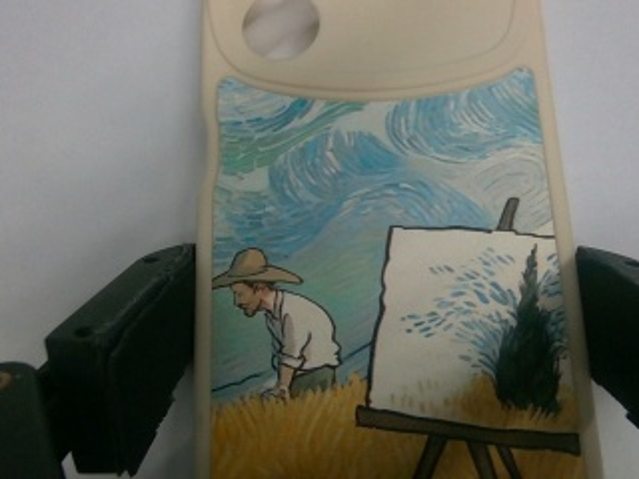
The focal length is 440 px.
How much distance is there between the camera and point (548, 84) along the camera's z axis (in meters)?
0.085

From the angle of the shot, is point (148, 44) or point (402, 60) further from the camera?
point (148, 44)

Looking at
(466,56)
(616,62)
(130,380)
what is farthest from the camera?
(616,62)

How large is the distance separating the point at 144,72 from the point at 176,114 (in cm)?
1.5

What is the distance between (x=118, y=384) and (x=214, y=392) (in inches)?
0.70

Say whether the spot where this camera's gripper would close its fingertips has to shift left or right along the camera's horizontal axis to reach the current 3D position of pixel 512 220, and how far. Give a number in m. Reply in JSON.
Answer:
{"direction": "right", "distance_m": 0.020}

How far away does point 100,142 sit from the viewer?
0.372ft

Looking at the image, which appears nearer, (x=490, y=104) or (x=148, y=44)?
(x=490, y=104)

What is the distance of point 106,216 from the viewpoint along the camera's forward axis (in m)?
0.110

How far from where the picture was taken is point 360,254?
0.079 meters

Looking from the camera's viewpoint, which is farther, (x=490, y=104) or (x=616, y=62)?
(x=616, y=62)

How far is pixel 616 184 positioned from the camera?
0.103m

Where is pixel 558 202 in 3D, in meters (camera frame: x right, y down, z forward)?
(0.046, -0.007, 0.080)

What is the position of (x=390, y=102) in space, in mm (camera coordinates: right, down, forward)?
(14, -27, 85)

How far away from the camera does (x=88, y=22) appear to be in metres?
0.120

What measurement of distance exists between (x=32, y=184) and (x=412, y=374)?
0.338ft

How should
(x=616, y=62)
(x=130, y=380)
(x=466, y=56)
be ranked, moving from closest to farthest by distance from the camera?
(x=130, y=380)
(x=466, y=56)
(x=616, y=62)

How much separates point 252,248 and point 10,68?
0.301 feet

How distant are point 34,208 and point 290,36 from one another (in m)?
0.076

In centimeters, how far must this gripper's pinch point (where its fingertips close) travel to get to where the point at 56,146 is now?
8.9

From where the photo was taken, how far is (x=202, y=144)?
0.366ft

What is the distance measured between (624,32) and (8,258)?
167mm

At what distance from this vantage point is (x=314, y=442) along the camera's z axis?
0.236 feet

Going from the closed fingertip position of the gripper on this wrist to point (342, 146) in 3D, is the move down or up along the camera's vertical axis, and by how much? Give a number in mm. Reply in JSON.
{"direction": "up", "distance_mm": 25}

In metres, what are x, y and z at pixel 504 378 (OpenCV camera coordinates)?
(0.032, 0.024, 0.073)

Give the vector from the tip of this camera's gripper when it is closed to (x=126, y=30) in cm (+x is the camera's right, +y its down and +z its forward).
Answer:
(-6.8, -6.3, 0.6)

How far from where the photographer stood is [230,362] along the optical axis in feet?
0.249
